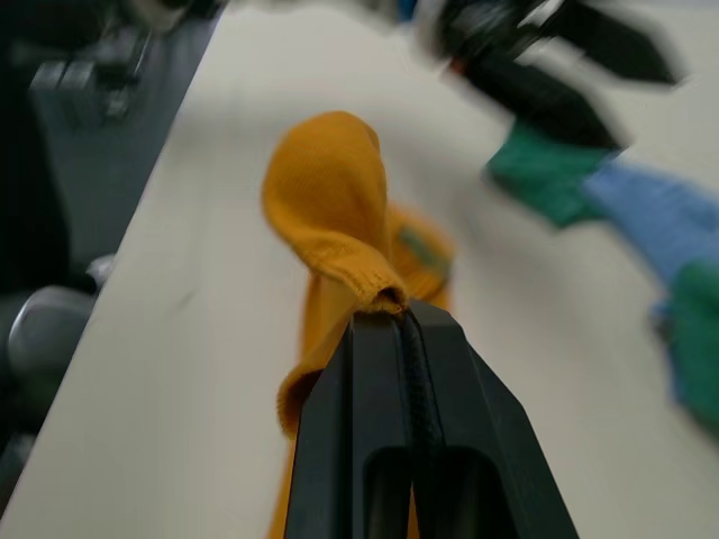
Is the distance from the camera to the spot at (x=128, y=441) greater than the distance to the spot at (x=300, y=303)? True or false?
false
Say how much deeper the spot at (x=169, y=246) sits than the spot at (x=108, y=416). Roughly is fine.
approximately 6 cm
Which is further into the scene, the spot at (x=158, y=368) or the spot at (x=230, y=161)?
the spot at (x=230, y=161)
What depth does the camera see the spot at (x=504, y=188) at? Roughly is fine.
approximately 29 cm
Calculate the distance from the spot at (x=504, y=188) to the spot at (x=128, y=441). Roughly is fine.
approximately 26 cm
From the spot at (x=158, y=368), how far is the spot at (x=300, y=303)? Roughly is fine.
approximately 7 cm
